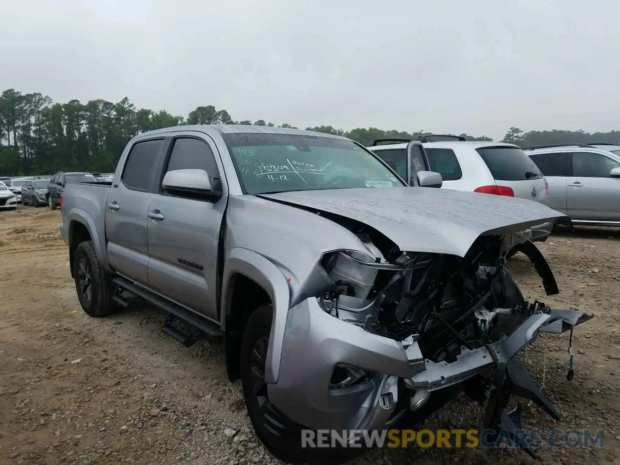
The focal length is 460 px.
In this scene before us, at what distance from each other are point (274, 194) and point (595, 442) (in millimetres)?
2298

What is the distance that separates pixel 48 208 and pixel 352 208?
22532 mm

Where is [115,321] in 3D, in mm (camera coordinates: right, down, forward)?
(-2019, 928, 4820)

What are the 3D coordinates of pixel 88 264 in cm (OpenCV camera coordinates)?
(-230, 34, 483)

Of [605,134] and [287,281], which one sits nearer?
[287,281]

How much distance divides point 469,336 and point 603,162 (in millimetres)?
8346

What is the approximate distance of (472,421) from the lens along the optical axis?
278 centimetres

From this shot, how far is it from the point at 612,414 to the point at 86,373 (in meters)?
3.67

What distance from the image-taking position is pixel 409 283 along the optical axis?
215 cm

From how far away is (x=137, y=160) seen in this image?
4.29 meters

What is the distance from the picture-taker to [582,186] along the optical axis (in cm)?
884

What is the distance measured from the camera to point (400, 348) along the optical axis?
1892 mm

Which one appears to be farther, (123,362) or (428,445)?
(123,362)

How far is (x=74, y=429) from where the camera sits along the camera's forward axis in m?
2.85

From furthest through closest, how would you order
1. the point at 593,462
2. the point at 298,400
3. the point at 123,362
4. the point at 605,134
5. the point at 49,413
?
the point at 605,134
the point at 123,362
the point at 49,413
the point at 593,462
the point at 298,400

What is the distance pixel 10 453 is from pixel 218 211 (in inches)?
70.7

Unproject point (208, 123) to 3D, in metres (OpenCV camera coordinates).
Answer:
(-0.89, -0.95, 4.05)

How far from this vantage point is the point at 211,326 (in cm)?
305

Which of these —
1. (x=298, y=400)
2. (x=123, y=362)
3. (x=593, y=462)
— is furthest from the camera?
(x=123, y=362)

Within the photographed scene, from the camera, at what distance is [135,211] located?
12.8ft

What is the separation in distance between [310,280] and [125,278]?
2.78 meters

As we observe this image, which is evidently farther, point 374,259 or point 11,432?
point 11,432

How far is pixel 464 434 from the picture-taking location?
8.75ft
